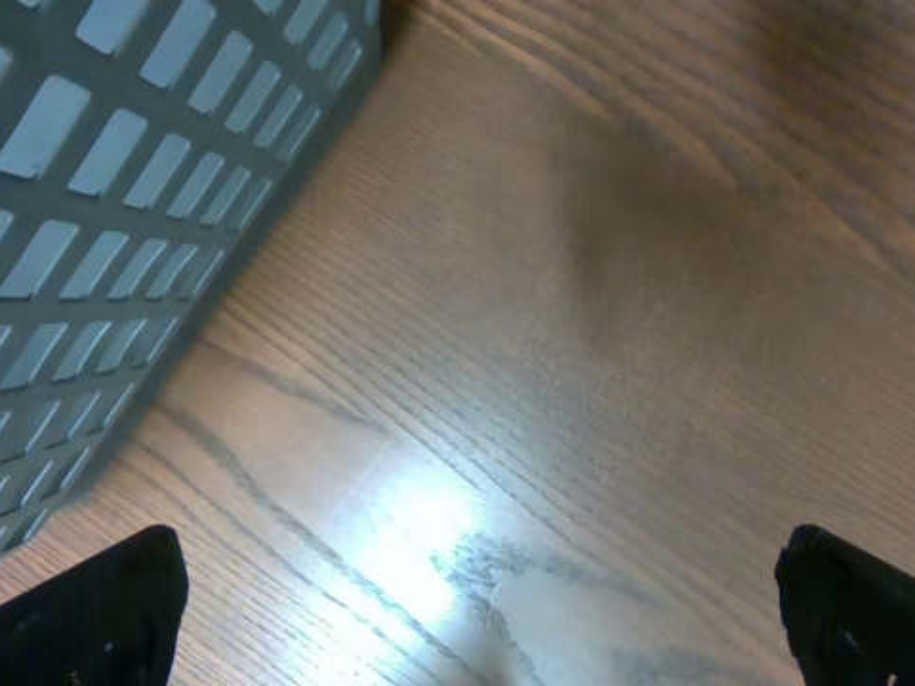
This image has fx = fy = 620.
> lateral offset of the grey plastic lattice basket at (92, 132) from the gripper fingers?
left by 0.099 meters
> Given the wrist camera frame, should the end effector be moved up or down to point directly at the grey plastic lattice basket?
up
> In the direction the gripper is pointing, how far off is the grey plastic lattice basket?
0.097 meters
